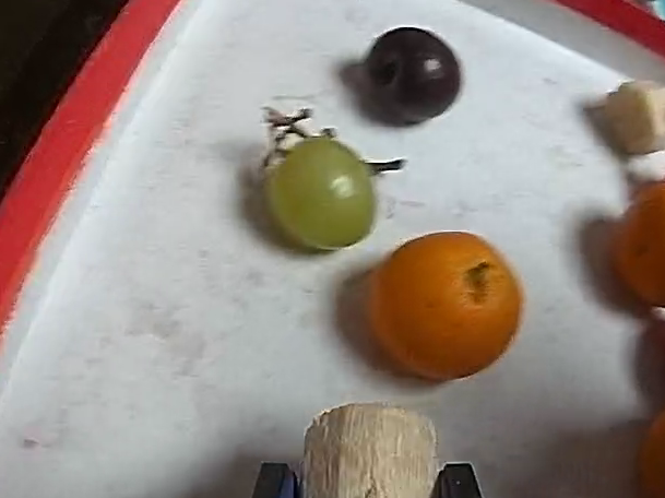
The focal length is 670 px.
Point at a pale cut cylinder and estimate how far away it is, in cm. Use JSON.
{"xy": [370, 459], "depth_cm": 10.9}
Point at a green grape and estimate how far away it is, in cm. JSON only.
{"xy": [321, 188], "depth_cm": 15.2}
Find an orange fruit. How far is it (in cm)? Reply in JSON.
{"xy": [442, 301], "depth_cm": 14.2}
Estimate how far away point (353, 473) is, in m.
0.108
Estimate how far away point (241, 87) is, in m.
0.184
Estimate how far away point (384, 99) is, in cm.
18.2
